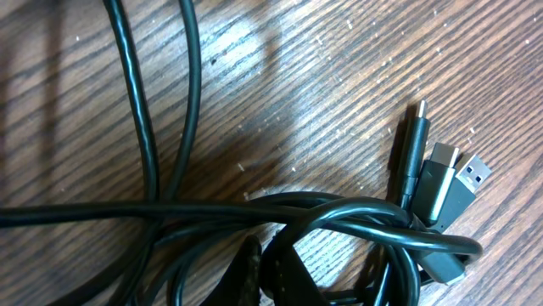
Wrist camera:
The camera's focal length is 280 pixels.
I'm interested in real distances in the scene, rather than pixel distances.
The distance separating the point at <42, 41> and the point at <261, 48> is roughly 7 cm.
Comparing the point at <469, 31> with the point at <249, 262>, the object at greater depth is the point at <469, 31>.
Straight-line distance, the point at <317, 158> to the point at <368, 167>: 2 cm.
